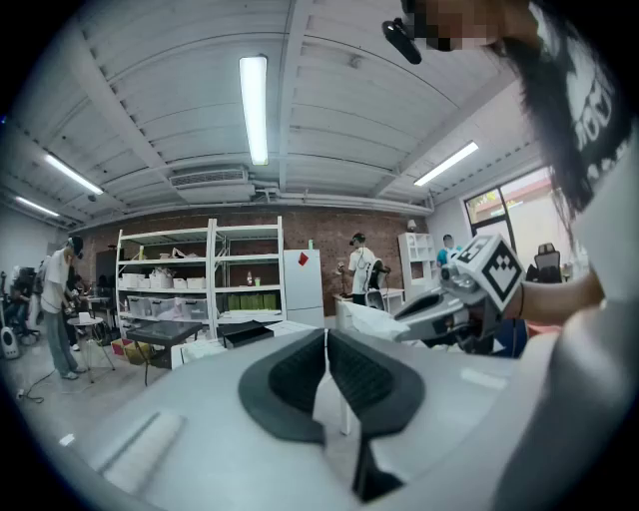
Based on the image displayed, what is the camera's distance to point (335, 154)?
2.113 m

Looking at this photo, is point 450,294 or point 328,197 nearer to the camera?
point 450,294

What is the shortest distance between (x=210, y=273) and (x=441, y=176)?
472.9 centimetres

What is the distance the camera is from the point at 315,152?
2.045 metres

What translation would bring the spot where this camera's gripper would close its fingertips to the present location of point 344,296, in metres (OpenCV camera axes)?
(0.380, 0.679, 2.450)

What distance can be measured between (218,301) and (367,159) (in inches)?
132.97

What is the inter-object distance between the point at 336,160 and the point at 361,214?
4.730 feet

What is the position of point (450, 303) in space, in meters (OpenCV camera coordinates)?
(0.156, 0.060, 0.146)

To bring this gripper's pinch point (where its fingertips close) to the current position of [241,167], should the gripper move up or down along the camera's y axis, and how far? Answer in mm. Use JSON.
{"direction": "up", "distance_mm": 1179}

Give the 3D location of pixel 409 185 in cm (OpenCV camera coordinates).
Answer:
(198.7, -159.8, 298.7)

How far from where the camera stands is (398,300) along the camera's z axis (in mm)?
2617

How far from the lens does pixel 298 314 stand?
2053mm

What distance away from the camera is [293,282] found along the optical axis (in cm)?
210.0

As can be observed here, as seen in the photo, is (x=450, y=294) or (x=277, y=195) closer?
(x=450, y=294)

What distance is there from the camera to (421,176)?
212.9 centimetres

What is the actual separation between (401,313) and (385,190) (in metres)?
3.253

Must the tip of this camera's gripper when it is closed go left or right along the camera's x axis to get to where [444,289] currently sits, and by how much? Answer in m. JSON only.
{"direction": "right", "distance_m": 0.171}

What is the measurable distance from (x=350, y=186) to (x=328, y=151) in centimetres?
111.3

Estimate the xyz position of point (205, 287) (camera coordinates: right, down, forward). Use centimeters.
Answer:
(-165.7, 46.6, 179.3)

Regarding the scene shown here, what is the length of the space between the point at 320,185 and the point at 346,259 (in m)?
1.631

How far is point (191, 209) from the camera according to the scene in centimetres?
242.2

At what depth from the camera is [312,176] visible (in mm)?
2609

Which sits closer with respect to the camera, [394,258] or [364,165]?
[364,165]

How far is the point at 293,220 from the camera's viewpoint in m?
2.905

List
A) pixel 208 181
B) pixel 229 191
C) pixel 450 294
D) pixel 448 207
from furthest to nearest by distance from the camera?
pixel 448 207, pixel 229 191, pixel 208 181, pixel 450 294

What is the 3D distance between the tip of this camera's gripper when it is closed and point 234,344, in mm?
729

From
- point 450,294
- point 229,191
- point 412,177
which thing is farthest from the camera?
point 412,177
